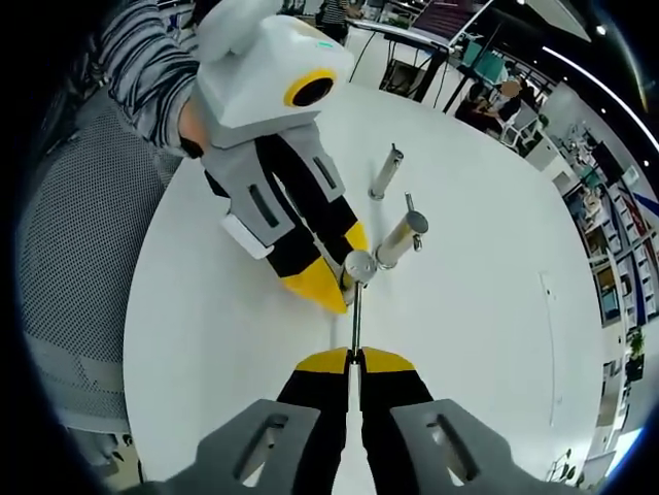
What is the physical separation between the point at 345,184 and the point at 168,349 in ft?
0.787

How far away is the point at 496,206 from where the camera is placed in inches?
11.92

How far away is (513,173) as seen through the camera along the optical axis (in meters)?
0.407

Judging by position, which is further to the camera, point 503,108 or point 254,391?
point 503,108

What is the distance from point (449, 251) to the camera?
0.228 m

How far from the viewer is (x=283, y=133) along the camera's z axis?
0.396ft

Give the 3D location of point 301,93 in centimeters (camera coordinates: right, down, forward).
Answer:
(-1.8, -7.1, 7.7)

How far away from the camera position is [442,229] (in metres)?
0.240

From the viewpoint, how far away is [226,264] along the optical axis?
0.166 m

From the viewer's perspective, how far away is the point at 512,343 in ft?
0.635

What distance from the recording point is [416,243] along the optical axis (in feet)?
0.479

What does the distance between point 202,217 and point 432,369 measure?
0.851 feet

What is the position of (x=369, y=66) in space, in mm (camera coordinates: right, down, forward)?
(228, -1586, 1351)

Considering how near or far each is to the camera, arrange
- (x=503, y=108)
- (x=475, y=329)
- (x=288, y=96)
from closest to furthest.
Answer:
(x=288, y=96), (x=475, y=329), (x=503, y=108)

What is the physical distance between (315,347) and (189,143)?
172mm

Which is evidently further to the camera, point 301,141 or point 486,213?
point 486,213

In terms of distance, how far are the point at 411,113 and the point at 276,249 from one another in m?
0.428
